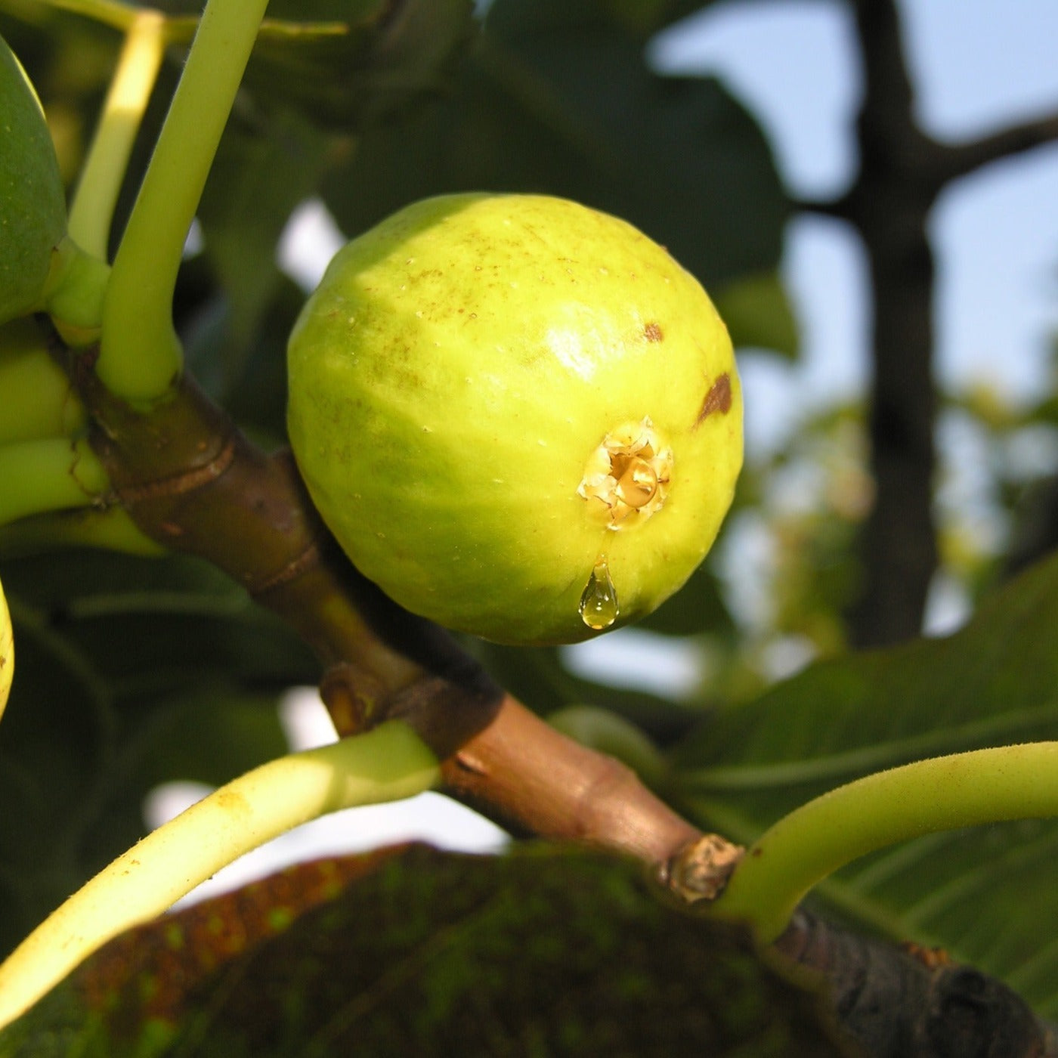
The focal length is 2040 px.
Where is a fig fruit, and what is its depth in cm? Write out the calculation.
Location: (516, 416)
Edge pixels: (335, 257), (694, 568)
Span in pixels = √((694 - 335)² + (568 - 257)²) = 475 px
Real span ≈ 4.3 cm
Depth = focal length × real span / span in pixels = 2040 × 4.3 / 475 = 18.5 cm
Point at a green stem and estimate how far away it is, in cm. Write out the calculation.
Location: (116, 132)
Edge pixels: (82, 249), (153, 12)
Span in pixels = √((153 - 82)² + (249 - 12)²) = 247 px
Real span ≈ 2.5 cm
Depth = focal length × real span / span in pixels = 2040 × 2.5 / 247 = 20.6 cm
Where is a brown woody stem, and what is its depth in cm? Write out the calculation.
Location: (370, 632)
Edge pixels: (74, 372), (714, 880)
Span in pixels = √((714 - 74)² + (880 - 372)²) = 817 px
Real span ≈ 8.1 cm
Depth = focal length × real span / span in pixels = 2040 × 8.1 / 817 = 20.2 cm
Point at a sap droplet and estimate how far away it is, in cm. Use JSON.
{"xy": [599, 598], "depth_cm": 19.0}
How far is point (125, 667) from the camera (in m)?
0.305
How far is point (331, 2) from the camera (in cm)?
26.3
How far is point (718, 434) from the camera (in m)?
0.192
